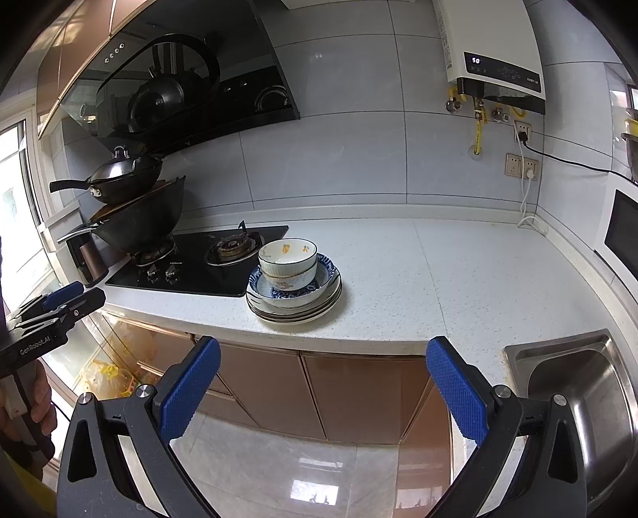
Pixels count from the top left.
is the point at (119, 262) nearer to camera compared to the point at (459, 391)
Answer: No
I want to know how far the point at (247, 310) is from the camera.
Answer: 0.500 metres.
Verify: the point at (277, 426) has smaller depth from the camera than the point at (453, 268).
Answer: No
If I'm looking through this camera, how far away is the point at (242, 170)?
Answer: 0.837 metres.
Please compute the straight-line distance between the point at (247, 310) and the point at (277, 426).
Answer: Around 0.626 metres, point to point.
